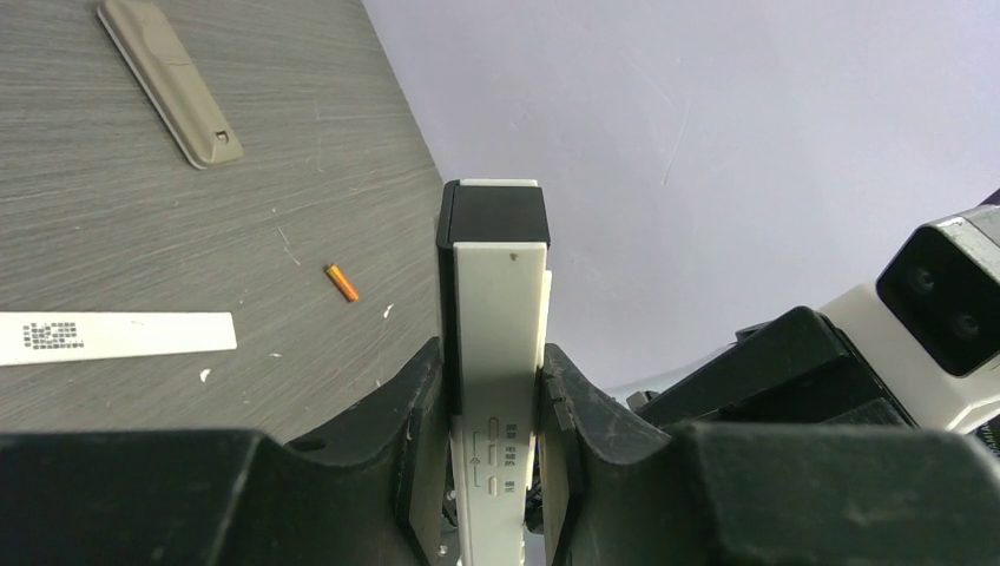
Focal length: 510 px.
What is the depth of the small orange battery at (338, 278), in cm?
51.0
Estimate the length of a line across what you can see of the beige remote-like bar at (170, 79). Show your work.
Physical span ~ 4.3 cm
Edges: (148, 94), (193, 66)
Span in pixels = sqrt((193 - 148)**2 + (94 - 66)**2) = 53 px
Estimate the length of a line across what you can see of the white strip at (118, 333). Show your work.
Physical span ~ 2.7 cm
Edges: (118, 313), (118, 356)
Span in pixels = 356 - 313 = 43 px
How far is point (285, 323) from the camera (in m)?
0.434
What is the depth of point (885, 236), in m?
0.696
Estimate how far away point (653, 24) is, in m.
0.686
